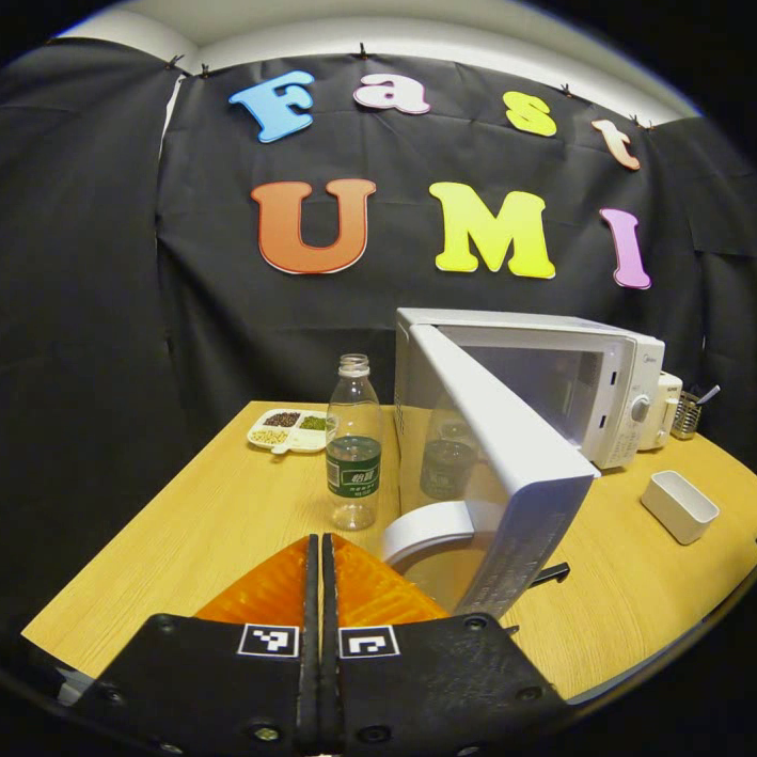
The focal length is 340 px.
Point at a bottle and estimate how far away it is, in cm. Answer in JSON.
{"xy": [356, 408], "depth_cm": 32.9}
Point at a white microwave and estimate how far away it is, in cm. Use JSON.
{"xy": [578, 365], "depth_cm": 44.0}
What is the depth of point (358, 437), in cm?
33.5
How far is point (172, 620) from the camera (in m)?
0.06
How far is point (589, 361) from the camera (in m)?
0.41
